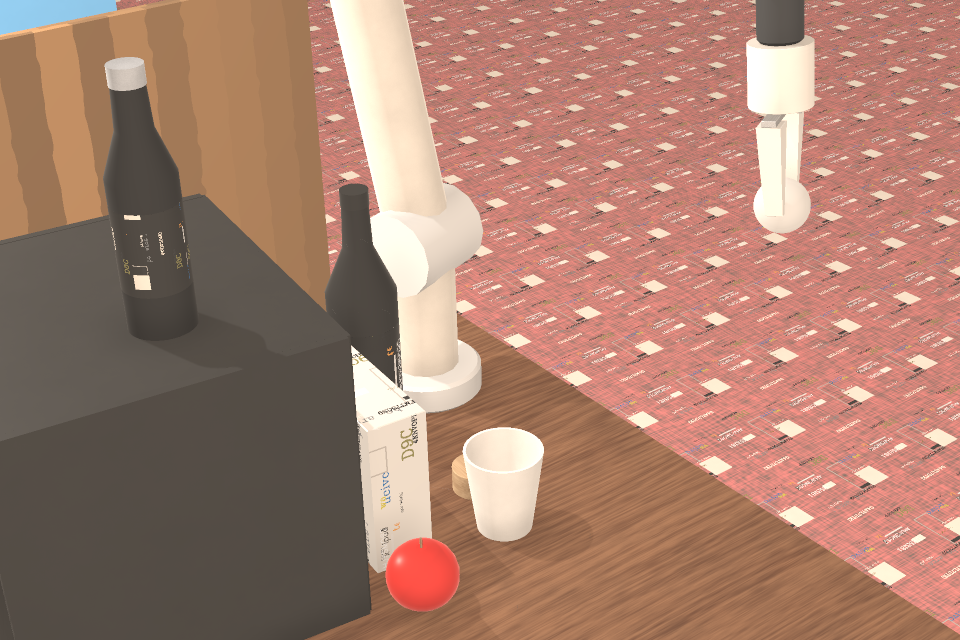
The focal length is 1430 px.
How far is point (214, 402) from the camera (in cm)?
114.8
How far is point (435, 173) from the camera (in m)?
1.546
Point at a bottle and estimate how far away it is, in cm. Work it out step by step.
Location: (146, 213)
Opposite edges: (122, 57), (167, 339)
Size in pixels = √((167 − 122)² + (339 − 57)²) = 286 px
Actual size ≈ 23.6 cm
Distance from the camera = focal length × actual size / size in pixels = 1430 × 23.6 / 286 = 118.0 cm
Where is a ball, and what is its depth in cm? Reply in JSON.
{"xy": [792, 208], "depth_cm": 129.0}
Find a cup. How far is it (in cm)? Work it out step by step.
Location: (503, 491)
Opposite edges: (503, 427), (503, 540)
Size in pixels = 540 − 427 = 113 px
Actual size ≈ 11.2 cm
Distance from the camera = focal length × actual size / size in pixels = 1430 × 11.2 / 113 = 141.7 cm
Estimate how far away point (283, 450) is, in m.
1.203
